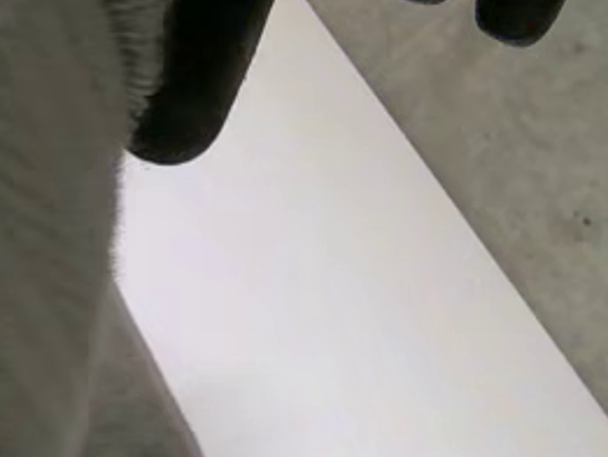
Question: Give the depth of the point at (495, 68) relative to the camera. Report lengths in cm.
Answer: ~78.8 cm.

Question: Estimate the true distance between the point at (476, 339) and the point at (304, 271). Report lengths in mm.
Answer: ~171 mm.

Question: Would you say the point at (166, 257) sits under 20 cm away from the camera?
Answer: No.

